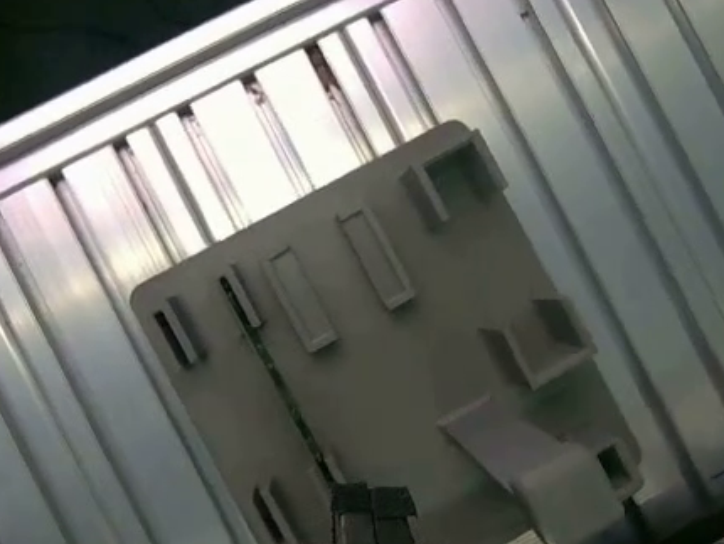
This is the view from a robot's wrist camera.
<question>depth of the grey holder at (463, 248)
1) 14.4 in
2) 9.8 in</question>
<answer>1</answer>
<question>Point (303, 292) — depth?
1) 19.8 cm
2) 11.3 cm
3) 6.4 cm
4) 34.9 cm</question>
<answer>4</answer>
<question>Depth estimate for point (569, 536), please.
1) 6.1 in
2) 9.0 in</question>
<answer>2</answer>
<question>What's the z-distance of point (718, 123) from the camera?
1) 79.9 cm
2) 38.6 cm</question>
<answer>2</answer>
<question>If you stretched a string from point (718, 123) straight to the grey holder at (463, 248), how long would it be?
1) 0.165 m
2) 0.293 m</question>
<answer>1</answer>
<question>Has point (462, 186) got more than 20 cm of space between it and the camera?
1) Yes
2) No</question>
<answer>1</answer>
